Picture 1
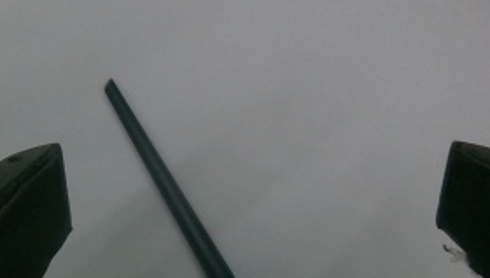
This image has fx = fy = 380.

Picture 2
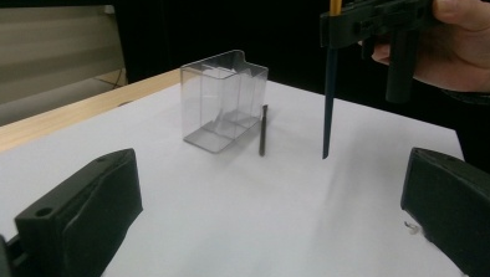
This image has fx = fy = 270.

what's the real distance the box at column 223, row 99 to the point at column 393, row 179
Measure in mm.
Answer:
Estimated: 235 millimetres.
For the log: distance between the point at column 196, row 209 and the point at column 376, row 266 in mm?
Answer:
The distance is about 170 millimetres.
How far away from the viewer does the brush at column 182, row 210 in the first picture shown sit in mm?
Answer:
I'd say 138 millimetres.
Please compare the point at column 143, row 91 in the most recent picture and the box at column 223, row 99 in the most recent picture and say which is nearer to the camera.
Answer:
That's the box at column 223, row 99 in the most recent picture.
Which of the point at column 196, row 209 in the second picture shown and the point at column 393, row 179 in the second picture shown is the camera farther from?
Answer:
Looks like the point at column 393, row 179 in the second picture shown.
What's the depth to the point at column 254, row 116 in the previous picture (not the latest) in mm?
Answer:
Around 160 millimetres.
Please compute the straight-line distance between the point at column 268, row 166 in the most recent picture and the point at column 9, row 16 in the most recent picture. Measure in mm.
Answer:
1454 millimetres
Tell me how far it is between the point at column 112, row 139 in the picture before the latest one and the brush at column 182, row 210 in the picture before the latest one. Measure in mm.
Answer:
approx 39 millimetres
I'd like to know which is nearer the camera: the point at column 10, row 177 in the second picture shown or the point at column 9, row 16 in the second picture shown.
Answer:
The point at column 10, row 177 in the second picture shown is nearer.
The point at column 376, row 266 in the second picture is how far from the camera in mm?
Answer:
231 millimetres or so.
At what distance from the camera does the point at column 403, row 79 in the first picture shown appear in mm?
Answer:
The point at column 403, row 79 in the first picture shown sits about 181 millimetres away.
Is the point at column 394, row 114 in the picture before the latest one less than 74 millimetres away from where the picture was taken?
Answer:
no
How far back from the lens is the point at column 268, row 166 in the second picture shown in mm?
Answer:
I'd say 336 millimetres.
